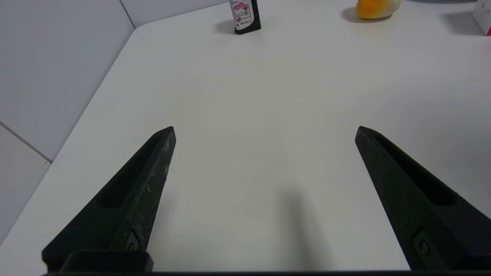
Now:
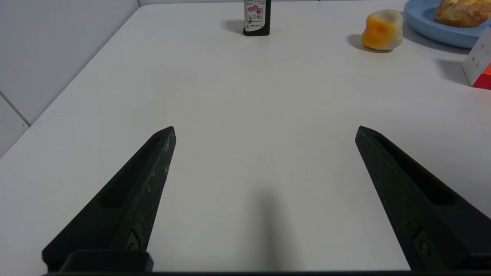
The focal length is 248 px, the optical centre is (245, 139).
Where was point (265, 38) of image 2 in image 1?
[258, 32]
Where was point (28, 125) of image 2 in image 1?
[50, 162]
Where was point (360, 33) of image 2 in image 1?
[354, 5]
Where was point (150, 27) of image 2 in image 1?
[147, 46]
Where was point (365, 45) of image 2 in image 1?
[361, 17]
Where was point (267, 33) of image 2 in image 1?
[258, 27]
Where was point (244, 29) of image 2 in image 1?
[235, 28]
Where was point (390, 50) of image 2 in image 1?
[389, 16]
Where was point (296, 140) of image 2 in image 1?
[300, 129]
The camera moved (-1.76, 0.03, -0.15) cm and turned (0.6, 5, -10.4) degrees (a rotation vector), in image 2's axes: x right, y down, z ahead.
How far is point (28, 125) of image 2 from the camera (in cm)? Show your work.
Match in image 1: (50, 162)
Lens distortion: small
With the camera's turn undone = (50, 162) rotated by (-0.6, -5, 10.4) degrees = (11, 126)
Shift in x = 11 - 28 = -17 px
Pixels from centre = 11 - 245 = -234 px
Depth = (focal length * move right - pixels from centre * move ahead) / shift = (248 * (-1.76) - (-234) * (-0.15)) / (-17) = (-436.48 - 35.1) / (-17) = -471.58 / (-17) = 27.7 cm
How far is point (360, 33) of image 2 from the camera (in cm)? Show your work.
Match in image 1: (354, 5)
Lens distortion: small
With the camera's turn undone = (354, 5) rotated by (-0.6, -5, 10.4) degrees = (350, 32)
Shift in x = 350 - 360 = -10 px
Pixels from centre = 350 - 245 = 105 px
Depth = (focal length * move right - pixels from centre * move ahead) / shift = (248 * (-1.76) - 105 * (-0.15)) / (-10) = (-436.48 - (-15.75)) / (-10) = -420.73 / (-10) = 42.1 cm
